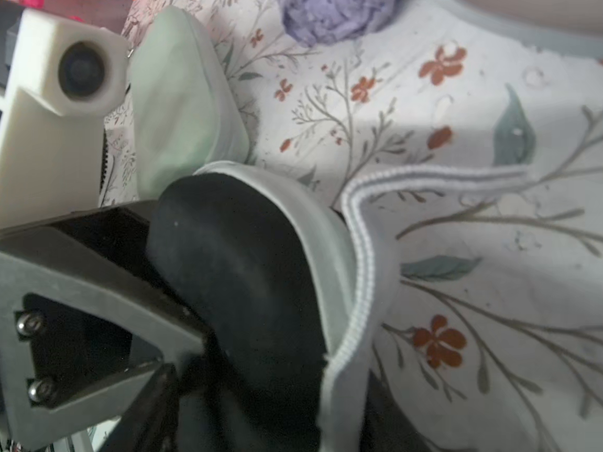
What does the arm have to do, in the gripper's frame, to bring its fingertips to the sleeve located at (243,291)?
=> Left: 0.2 inches; up: 1.1 inches; forward: 0.1 inches
